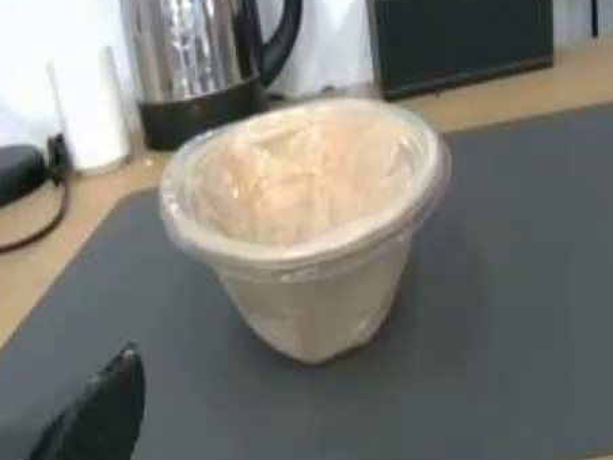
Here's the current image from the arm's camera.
Input: Please report the distance between the lens and the surface at (465, 192).
Output: 487 millimeters
Input: If I'm looking through this camera, how far away is the surface at (225, 296)?
Output: 437 millimeters
Input: Need depth of the surface at (601, 407) from the camera.
Output: 263 millimeters
